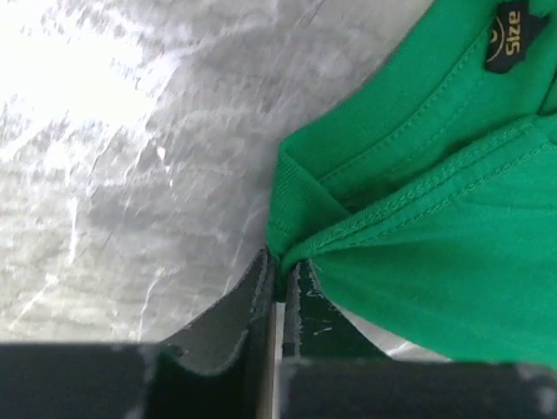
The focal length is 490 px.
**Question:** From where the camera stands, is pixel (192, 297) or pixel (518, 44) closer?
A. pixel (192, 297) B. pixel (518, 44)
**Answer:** B.

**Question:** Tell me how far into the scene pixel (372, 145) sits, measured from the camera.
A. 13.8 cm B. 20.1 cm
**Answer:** A.

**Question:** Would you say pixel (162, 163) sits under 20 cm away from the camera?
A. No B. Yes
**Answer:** B.

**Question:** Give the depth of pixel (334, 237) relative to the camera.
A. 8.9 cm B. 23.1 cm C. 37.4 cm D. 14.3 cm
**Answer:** D.

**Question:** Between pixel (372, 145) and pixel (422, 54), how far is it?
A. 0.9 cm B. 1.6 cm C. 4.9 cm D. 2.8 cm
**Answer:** D.

